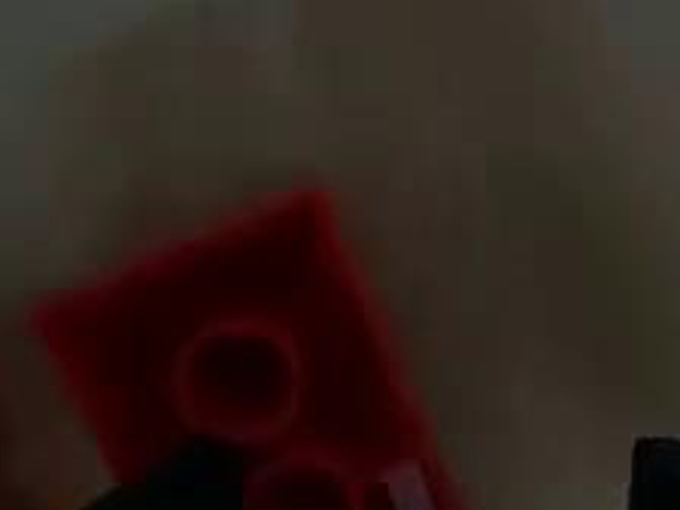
dist the spot at pixel column 226, row 314 to the spot at pixel column 651, row 365?
(A) 11 cm
(B) 24 cm
(C) 5 cm
C
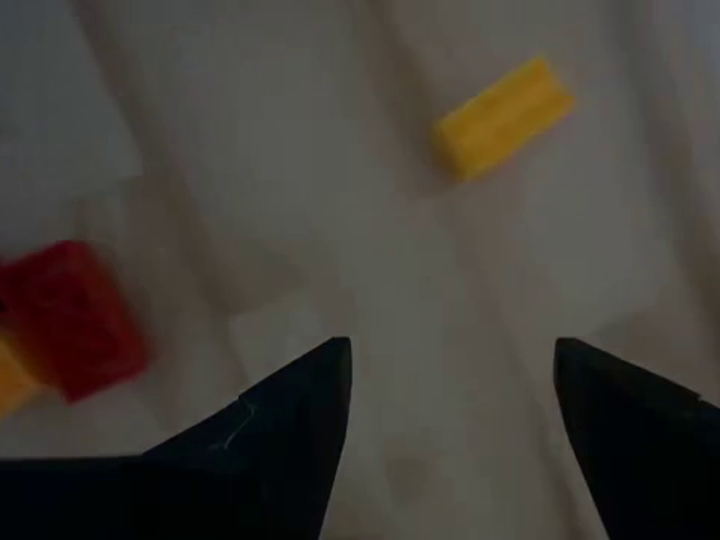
dist the spot at pixel column 422, row 507 to the spot at pixel column 285, row 420?
(A) 23 cm
(B) 46 cm
A
